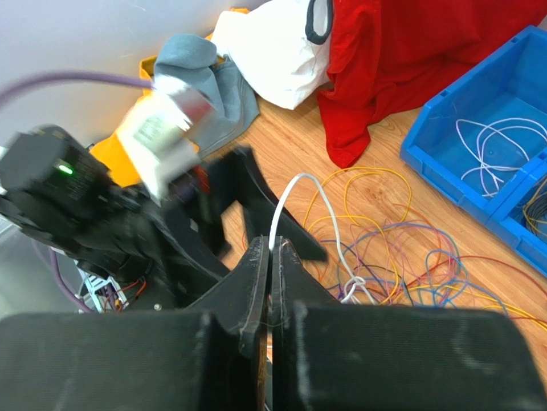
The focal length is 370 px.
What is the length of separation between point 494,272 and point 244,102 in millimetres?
477

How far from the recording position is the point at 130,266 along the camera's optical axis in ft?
1.75

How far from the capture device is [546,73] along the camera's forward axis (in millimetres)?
525

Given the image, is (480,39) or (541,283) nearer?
(541,283)

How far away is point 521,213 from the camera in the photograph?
0.49 metres

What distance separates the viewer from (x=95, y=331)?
0.109ft

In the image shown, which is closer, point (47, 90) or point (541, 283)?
point (541, 283)

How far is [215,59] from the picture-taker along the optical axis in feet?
2.17

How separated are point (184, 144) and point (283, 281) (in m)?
0.19

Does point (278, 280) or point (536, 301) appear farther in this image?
point (536, 301)

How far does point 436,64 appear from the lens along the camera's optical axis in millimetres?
581

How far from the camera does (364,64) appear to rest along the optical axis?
0.49m

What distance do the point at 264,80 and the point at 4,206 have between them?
444mm

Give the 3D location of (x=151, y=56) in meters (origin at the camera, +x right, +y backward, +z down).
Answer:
(-0.233, -0.691, -0.283)

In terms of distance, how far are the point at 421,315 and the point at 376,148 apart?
1.964ft

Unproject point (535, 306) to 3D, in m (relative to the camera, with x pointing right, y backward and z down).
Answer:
(0.319, -0.447, 0.123)

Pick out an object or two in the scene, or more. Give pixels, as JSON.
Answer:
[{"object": "white cable", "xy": [292, 184]}]

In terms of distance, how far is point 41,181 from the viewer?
241 mm
